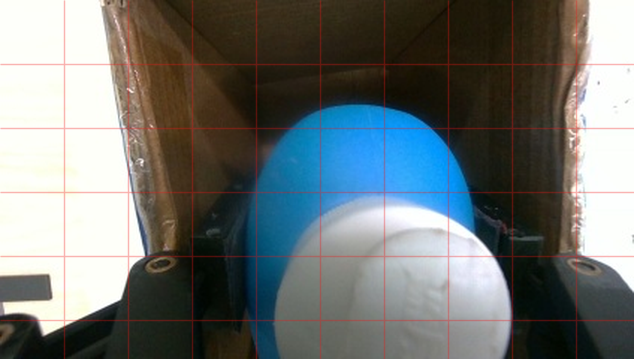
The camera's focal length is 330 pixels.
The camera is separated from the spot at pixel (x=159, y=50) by 7.9 centimetres.
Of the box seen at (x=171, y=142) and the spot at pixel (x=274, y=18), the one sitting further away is the spot at pixel (x=274, y=18).
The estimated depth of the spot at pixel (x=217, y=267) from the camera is 6.7 centimetres.
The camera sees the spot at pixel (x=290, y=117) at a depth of 23.6 centimetres.
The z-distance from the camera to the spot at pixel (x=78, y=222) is 25.0 centimetres.
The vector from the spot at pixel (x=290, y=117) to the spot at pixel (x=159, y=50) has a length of 15.8 centimetres.
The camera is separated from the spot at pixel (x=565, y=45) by 7.0 centimetres.
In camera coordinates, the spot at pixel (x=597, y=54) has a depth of 23.0 centimetres.
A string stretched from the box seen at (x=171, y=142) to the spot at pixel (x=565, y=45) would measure 9.3 centimetres.
